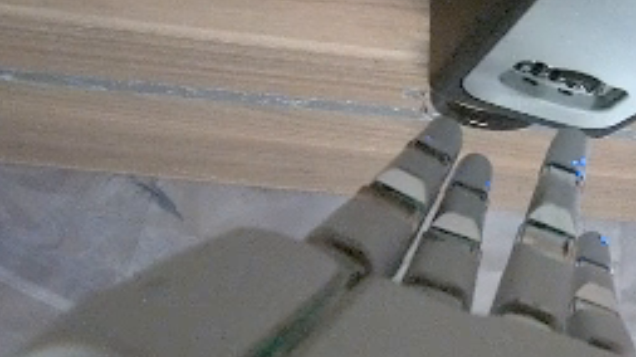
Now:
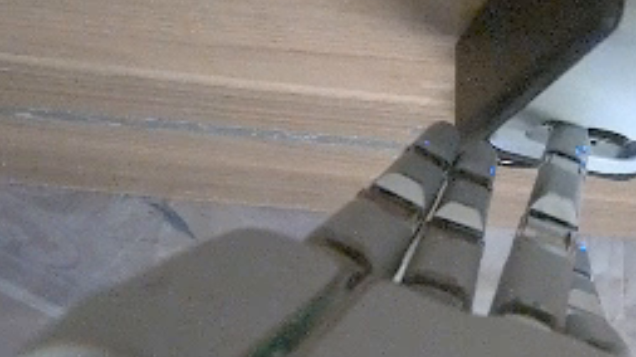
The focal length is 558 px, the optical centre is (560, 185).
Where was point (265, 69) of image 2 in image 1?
[255, 19]
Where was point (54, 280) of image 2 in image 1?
[35, 259]
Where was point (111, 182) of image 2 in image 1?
[97, 158]
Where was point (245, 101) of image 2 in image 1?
[234, 59]
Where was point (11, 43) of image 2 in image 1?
out of view
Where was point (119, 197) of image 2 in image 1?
[105, 176]
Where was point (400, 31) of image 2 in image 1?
out of view
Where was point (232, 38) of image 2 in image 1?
out of view
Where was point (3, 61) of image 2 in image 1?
out of view
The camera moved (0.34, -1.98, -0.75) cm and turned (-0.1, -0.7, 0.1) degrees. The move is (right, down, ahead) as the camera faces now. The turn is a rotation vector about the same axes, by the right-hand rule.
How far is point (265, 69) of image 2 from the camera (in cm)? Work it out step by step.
Same point in image 1: (255, 19)
Lens distortion: small, but non-square pixels can throw off triangulation
Estimated depth ~ 27.1 cm
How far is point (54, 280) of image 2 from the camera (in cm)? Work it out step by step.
Same point in image 1: (35, 259)
Lens distortion: small, but non-square pixels can throw off triangulation
Estimated depth ~ 58.7 cm
